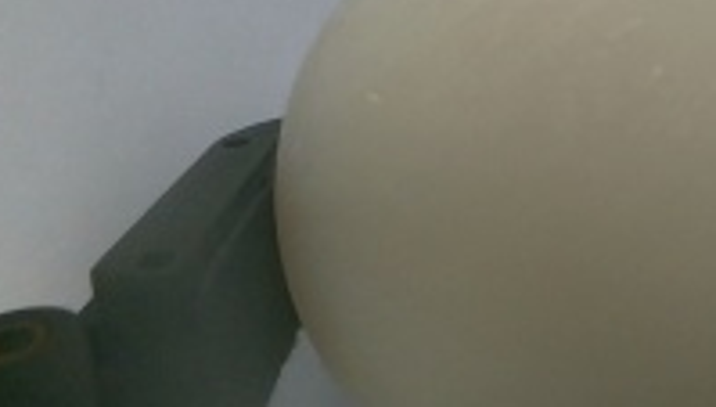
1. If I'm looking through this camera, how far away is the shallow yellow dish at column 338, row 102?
not visible
